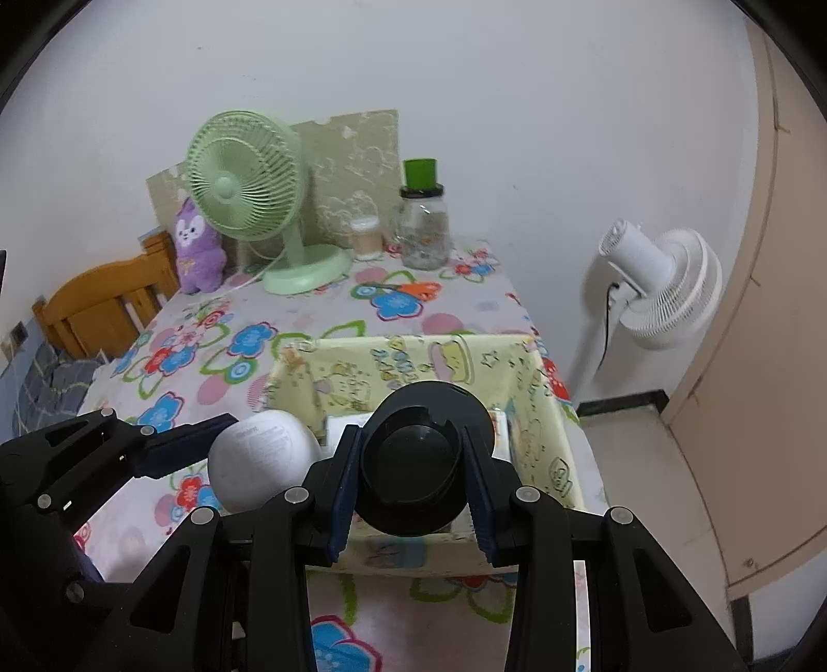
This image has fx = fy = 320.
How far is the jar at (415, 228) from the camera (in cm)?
53.1
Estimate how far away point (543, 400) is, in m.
0.19
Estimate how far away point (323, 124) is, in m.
0.47
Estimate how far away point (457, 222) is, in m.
0.62
